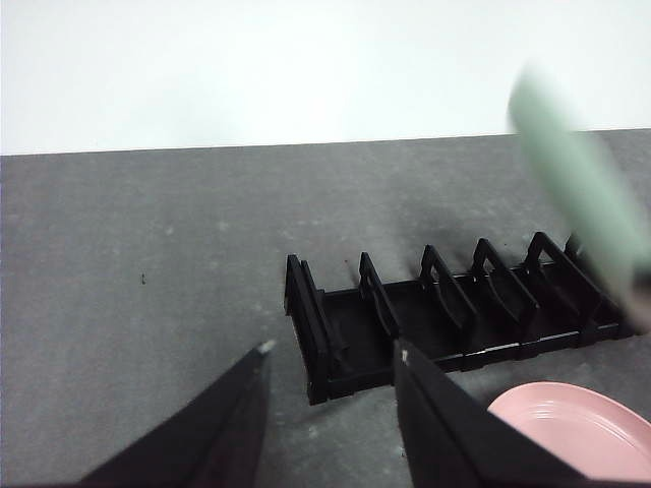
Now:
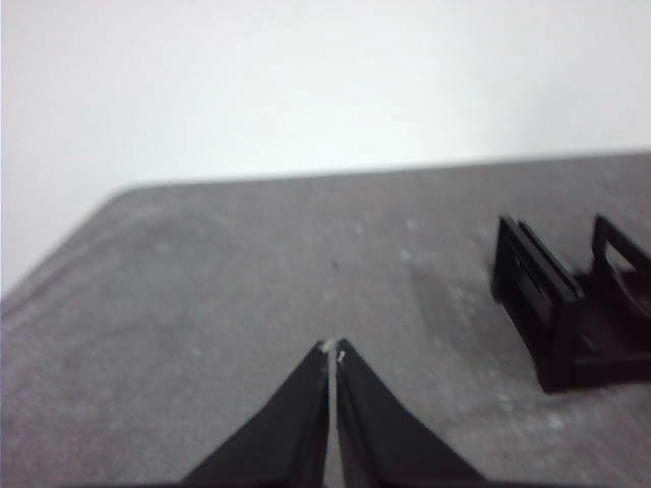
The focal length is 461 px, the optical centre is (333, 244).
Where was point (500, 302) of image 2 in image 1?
[290, 317]
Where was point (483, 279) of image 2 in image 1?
[280, 291]
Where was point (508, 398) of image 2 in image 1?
[282, 413]
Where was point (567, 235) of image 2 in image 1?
[352, 238]
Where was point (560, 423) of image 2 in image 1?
[316, 432]
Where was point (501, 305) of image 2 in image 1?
[291, 320]
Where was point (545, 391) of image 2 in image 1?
[311, 403]
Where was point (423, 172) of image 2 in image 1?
[239, 154]
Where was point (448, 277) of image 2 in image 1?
[249, 289]
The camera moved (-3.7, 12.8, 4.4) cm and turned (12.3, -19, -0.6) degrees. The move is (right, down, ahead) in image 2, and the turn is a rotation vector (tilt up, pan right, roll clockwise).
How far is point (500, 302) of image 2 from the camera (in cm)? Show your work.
Same point in image 1: (290, 317)
Lens distortion: small
With the camera's turn undone = (290, 317) rotated by (-12.3, 19, 0.6) degrees = (446, 428)
Parallax in y = 428 − 302 = 126 px
Pixels from centre = 428 − 244 = 184 px
Depth = (focal length × move down − pixels from centre × move ahead) / parallax = (461 × 12.8 − 184 × 4.4) / 126 = (5900.8 − 809.6) / 126 = 5091.2 / 126 = 40.4 cm
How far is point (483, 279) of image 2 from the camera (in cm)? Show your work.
Same point in image 1: (280, 291)
Lens distortion: small
With the camera's turn undone = (280, 291) rotated by (-12.3, 19, 0.6) degrees = (435, 398)
Parallax in y = 398 − 279 = 119 px
Pixels from centre = 398 − 244 = 154 px
Depth = (focal length × move down − pixels from centre × move ahead) / parallax = (461 × 12.8 − 154 × 4.4) / 119 = (5900.8 − 677.6) / 119 = 5223.2 / 119 = 43.9 cm
